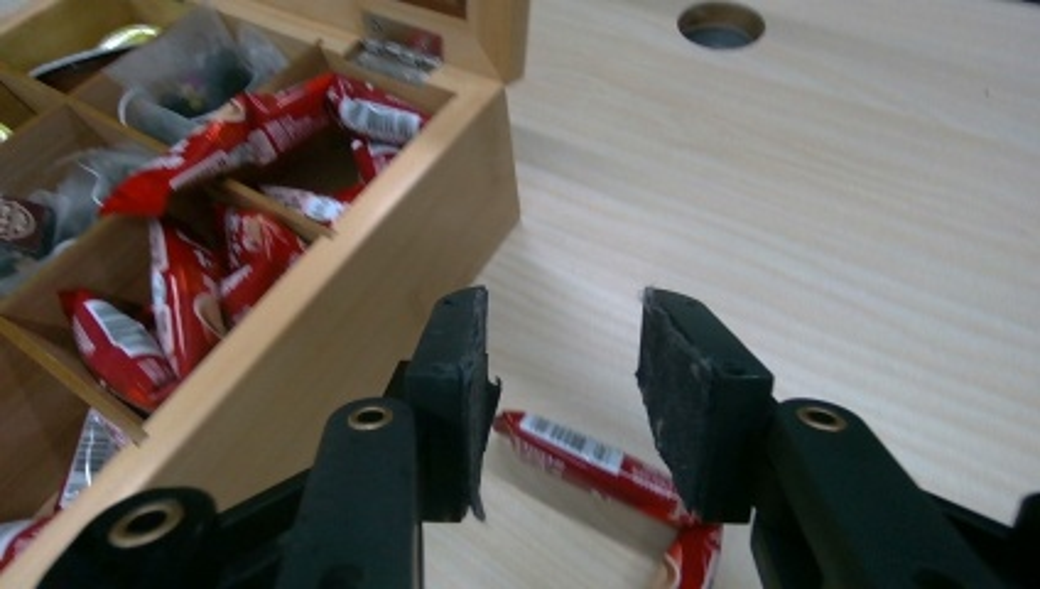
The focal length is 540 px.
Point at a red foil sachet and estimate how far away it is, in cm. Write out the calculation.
Position in the image: (589, 465)
Opposite edges: (588, 490), (608, 445)
Span in the image = √((608 − 588)² + (490 − 445)²) = 49 px
True span ≈ 1.5 cm
Distance from the camera = focal length × true span / span in the image = 540 × 1.5 / 49 = 16.5 cm
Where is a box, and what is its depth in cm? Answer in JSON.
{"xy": [307, 357], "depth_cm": 15.4}
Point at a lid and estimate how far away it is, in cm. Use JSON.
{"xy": [472, 30], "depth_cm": 18.2}
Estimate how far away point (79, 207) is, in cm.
18.8
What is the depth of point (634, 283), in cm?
22.5
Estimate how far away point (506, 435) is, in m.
0.180
